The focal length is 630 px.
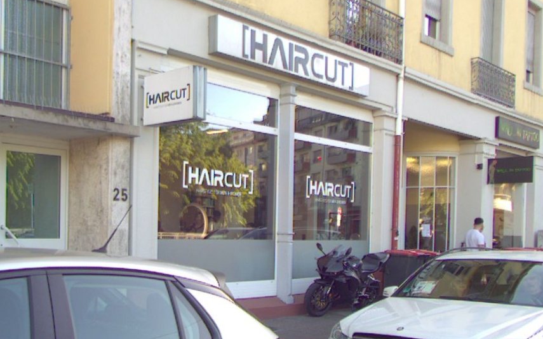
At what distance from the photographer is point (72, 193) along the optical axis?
794cm

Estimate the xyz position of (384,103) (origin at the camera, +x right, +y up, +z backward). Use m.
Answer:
(2.04, 1.16, -12.77)

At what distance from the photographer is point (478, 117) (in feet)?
53.1

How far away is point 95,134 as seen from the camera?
771 centimetres

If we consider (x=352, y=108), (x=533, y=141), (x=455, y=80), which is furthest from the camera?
(x=533, y=141)

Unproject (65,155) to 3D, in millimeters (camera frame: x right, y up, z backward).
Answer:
(-2699, 192, -7998)

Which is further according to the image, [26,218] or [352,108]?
[352,108]

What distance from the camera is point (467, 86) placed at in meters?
15.3

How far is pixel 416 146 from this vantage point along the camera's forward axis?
1663 centimetres

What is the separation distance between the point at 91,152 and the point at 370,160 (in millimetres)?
6626

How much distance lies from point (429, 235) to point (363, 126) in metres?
6.76

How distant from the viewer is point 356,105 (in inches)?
487

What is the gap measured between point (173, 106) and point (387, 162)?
621 centimetres

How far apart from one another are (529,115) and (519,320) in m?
14.2

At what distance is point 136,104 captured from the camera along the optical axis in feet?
26.0

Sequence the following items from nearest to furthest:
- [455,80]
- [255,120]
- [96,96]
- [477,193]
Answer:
[96,96] → [255,120] → [455,80] → [477,193]

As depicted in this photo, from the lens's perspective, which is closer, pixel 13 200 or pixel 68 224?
pixel 68 224

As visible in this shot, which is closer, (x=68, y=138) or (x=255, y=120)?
(x=68, y=138)

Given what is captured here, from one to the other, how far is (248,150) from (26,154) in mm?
3588

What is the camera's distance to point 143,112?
799cm

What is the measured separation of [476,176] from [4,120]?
12630mm

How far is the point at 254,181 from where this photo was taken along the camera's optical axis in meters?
9.96

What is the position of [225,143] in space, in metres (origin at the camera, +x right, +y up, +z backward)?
(-1.24, 0.65, -16.39)
